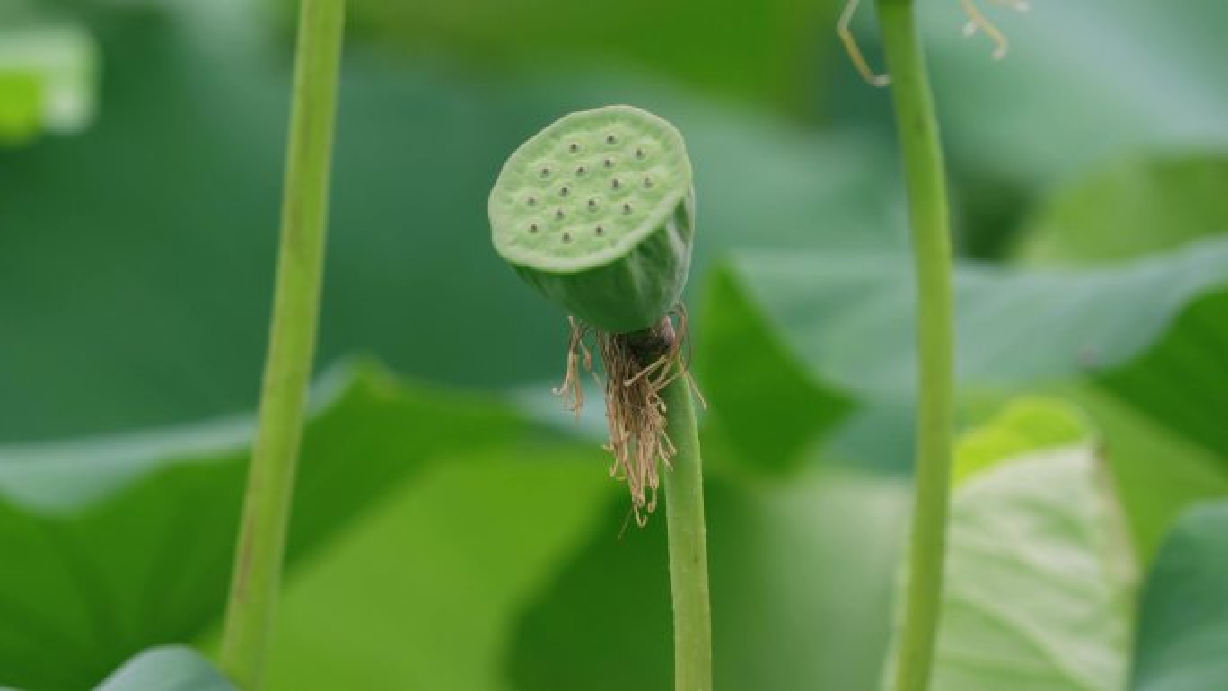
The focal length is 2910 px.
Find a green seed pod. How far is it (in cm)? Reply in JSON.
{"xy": [600, 216], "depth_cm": 89.7}
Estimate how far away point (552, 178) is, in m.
0.919
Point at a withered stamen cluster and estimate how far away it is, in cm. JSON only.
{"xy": [632, 399], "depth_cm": 94.5}
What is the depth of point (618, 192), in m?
0.898
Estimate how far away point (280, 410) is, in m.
1.065
